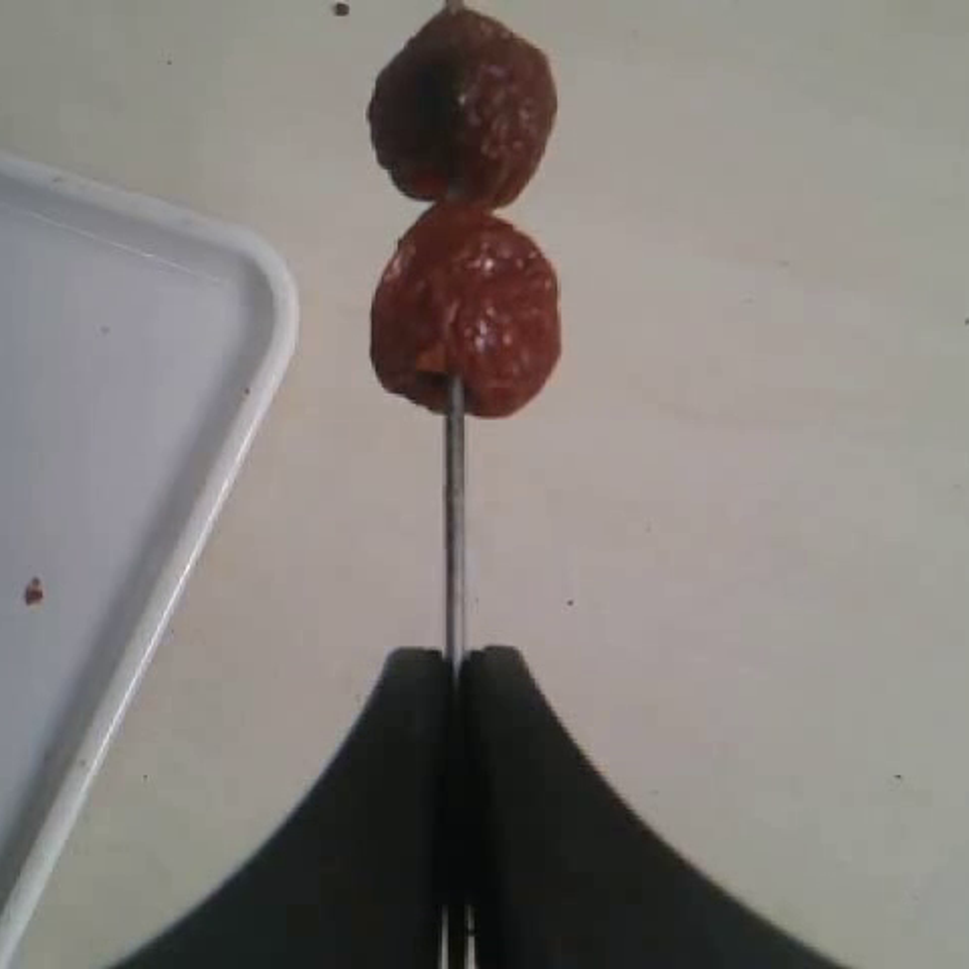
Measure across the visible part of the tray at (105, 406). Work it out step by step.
Physical span ≈ 19.9 cm
Edges: (50, 168), (50, 877)
Span in pixels = 877 − 168 = 709 px
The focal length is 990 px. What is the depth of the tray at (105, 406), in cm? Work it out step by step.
Depth = focal length × physical span / span in pixels = 990 × 19.9 / 709 = 27.8 cm
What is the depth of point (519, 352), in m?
0.112
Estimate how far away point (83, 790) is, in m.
0.247
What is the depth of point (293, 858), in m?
0.074
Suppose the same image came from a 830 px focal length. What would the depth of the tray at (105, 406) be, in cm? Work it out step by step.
Depth = focal length × physical span / span in pixels = 830 × 19.9 / 709 = 23.3 cm
